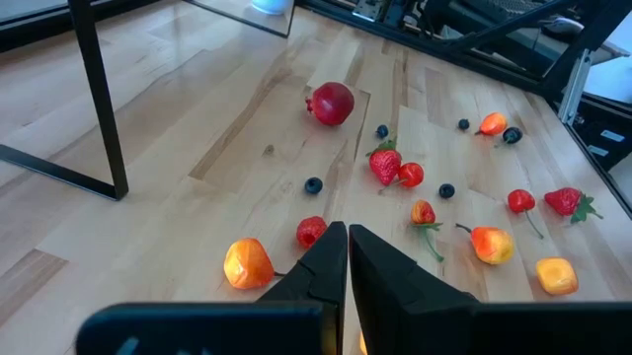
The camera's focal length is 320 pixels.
Prompt: How far are the gripper fingertips from the dark red round fruit @ (332, 104) in meters?
Response: ~0.273 meters

